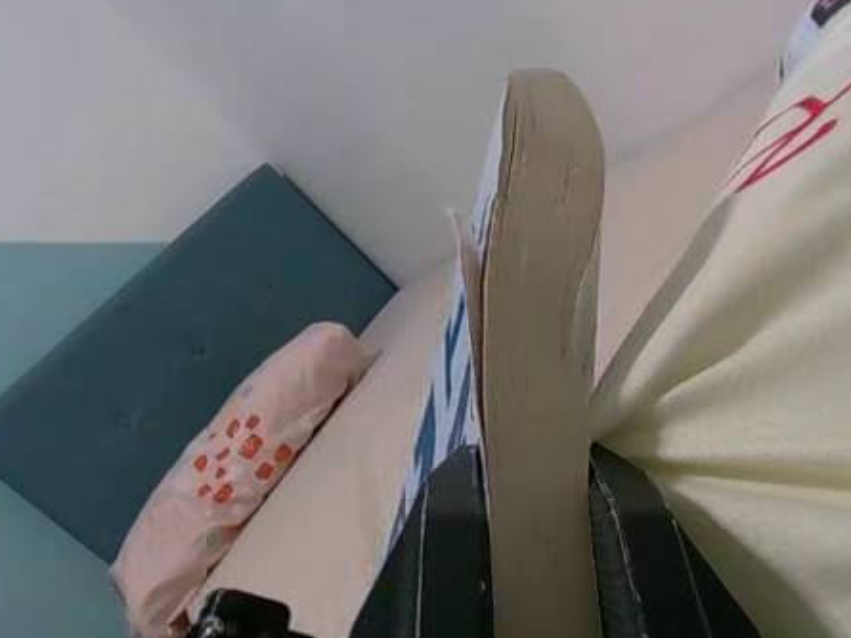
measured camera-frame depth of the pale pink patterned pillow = 46.0 in
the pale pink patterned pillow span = 21.3 in
